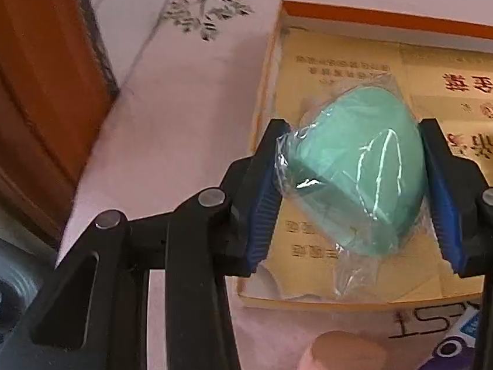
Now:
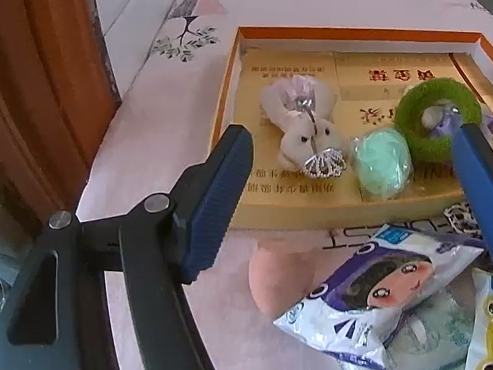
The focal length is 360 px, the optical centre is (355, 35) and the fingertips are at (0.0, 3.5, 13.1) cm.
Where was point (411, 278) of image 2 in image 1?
out of view
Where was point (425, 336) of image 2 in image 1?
out of view
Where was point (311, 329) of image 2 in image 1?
out of view
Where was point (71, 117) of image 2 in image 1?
[39, 123]
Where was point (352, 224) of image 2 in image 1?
[425, 303]
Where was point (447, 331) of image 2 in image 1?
out of view
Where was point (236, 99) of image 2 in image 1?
[274, 101]
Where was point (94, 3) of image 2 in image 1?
out of view
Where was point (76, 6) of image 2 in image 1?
out of view
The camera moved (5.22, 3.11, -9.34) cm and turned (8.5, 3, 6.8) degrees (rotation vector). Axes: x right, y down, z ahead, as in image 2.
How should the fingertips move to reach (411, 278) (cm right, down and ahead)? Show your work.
In image 1: out of view, so can't triangulate
Estimated depth ≈ 15.2 cm
Right of the camera ≈ 2.9 cm
Down from the camera ≈ 12.4 cm
From the fingertips = (right, down, depth) - fingertips = (2.9, 12.4, 15.2) - (0.0, 3.5, 13.1) = (2.9, 8.9, 2.1) cm
If I closed now, would that point be between the fingertips? no
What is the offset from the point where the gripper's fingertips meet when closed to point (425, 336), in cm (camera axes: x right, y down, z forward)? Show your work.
In image 1: out of view, so can't triangulate
Estimated depth ≈ 14.0 cm
Right of the camera ≈ 3.8 cm
Down from the camera ≈ 16.2 cm
From the fingertips = (right, down, depth) - fingertips = (3.8, 16.2, 14.0) - (0.0, 3.5, 13.1) = (3.8, 12.7, 0.9) cm
If I closed now, would that point be between the fingertips? no
